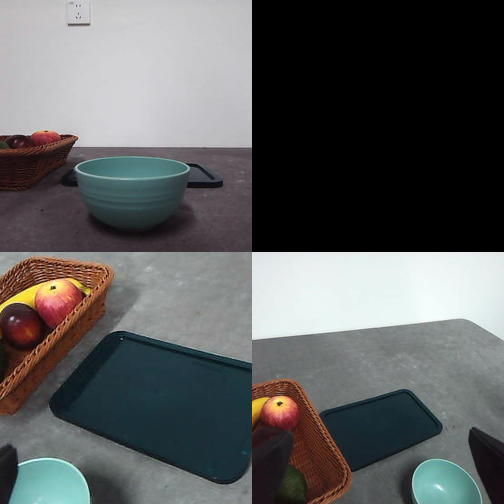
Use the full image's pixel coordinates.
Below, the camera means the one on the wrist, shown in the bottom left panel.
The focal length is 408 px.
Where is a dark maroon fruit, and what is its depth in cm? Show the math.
Pixel: (22, 324)
Endpoints: (4, 339), (37, 313)
Size in pixels = sqrt((37 - 4)^2 + (339 - 313)^2) = 42 px
True size: about 6.0 cm
Depth = focal length * true size / size in pixels = 408 * 6.0 / 42 = 58.3 cm
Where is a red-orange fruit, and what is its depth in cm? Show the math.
Pixel: (58, 303)
Endpoints: (39, 315), (73, 284)
Size in pixels = sqrt((73 - 39)^2 + (315 - 284)^2) = 46 px
True size: about 6.5 cm
Depth = focal length * true size / size in pixels = 408 * 6.5 / 46 = 57.7 cm
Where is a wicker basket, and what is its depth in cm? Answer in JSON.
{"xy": [64, 336], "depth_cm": 56.4}
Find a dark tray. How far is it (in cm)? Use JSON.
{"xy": [169, 403], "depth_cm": 49.3}
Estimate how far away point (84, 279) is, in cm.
64.7
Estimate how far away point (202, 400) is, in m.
0.486
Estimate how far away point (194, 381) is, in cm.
51.1
